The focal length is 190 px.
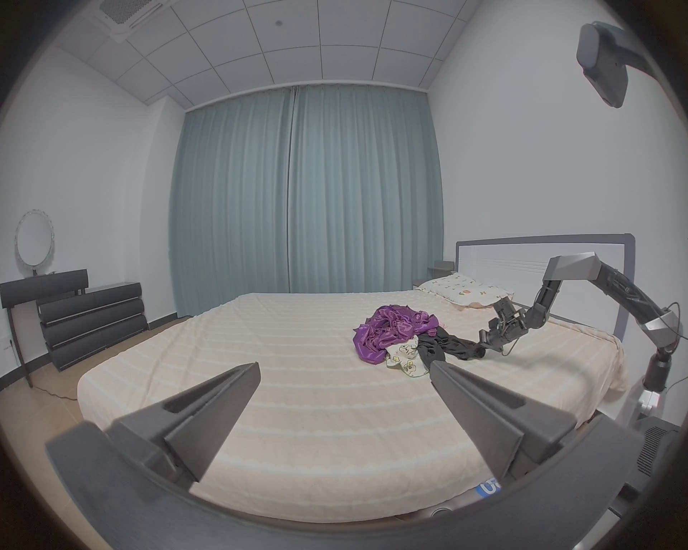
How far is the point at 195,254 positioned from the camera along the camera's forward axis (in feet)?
6.11

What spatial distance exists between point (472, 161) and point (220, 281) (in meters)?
2.86

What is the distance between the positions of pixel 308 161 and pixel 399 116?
1233 mm

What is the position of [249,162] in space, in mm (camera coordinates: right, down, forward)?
(-1049, -1263, 1758)

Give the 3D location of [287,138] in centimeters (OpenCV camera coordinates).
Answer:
(-61.3, -151.0, 174.0)

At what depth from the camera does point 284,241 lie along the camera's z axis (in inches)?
73.55

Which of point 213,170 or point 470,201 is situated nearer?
point 470,201

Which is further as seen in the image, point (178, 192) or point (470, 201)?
point (178, 192)

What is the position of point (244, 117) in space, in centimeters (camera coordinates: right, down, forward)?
(-120.0, -191.5, 168.3)

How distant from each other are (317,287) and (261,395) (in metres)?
1.56

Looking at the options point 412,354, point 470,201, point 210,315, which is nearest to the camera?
point 412,354

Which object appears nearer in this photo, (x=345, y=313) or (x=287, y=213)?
(x=345, y=313)

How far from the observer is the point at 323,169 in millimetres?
1800

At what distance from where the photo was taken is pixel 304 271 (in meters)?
1.91

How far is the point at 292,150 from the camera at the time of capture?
69.33 inches

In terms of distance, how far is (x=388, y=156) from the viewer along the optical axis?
5.929 ft

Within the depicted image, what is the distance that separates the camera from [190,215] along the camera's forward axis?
5.913 feet

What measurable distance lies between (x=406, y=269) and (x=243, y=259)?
1796 mm

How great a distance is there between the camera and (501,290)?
1.03 m

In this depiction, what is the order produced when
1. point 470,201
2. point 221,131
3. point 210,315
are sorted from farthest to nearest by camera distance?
point 221,131 → point 470,201 → point 210,315

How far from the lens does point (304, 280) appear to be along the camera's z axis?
1.92m

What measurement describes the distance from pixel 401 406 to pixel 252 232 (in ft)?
6.61

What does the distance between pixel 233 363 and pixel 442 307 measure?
1.16 meters
